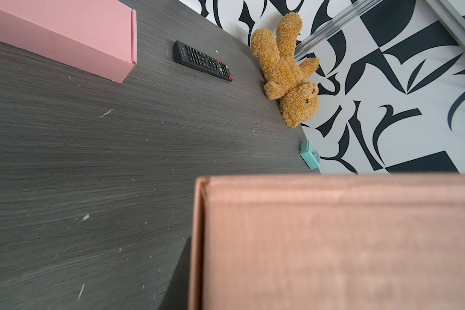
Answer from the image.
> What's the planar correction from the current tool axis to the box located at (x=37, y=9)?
left: 173 mm, then up: 90 mm
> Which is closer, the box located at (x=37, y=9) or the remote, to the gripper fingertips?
the box
